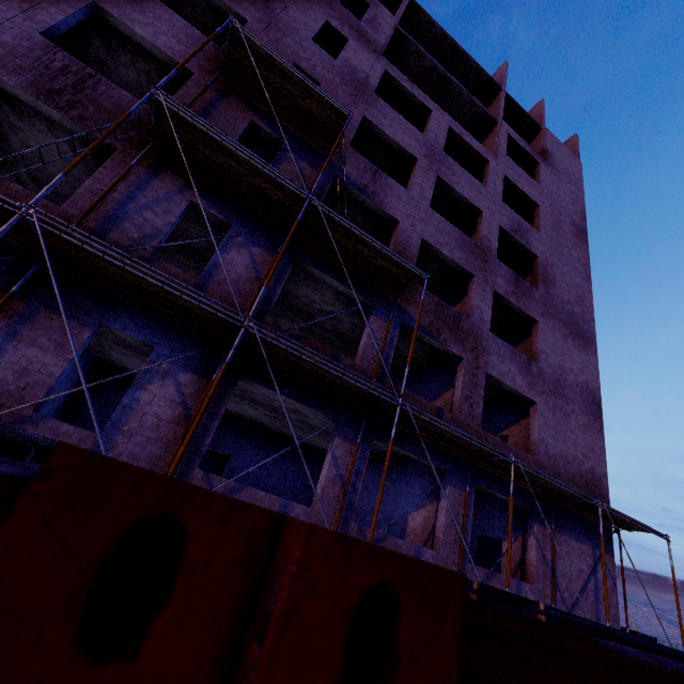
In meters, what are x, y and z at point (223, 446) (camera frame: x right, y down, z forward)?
(-5.19, 4.58, 15.04)

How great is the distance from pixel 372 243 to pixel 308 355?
3.87m

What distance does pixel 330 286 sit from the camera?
11742 mm

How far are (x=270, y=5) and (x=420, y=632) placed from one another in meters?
18.7

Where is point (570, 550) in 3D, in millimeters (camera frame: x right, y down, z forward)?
(7959, 7288, 11930)

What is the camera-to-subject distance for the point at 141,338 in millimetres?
7516

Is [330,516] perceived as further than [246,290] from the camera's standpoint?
No

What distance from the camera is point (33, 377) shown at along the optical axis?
6.44 m

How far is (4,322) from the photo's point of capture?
21.3ft

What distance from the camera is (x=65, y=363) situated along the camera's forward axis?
6.73 metres

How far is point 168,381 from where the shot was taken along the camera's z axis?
24.6ft

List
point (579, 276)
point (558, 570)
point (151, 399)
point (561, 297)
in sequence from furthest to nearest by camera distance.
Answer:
point (579, 276), point (561, 297), point (558, 570), point (151, 399)

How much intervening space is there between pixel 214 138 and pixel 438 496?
39.1 feet

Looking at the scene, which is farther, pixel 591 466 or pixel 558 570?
pixel 591 466

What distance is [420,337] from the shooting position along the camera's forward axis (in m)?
11.9

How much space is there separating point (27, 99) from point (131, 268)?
598 centimetres

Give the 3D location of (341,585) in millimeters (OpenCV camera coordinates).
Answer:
(0, 151, 213)

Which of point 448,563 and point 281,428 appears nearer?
point 448,563

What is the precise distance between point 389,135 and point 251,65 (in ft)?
20.3

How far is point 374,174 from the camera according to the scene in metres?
13.1

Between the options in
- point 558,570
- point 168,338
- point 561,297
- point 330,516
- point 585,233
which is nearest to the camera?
point 168,338

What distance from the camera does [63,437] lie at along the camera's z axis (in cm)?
638

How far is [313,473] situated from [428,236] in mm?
11972
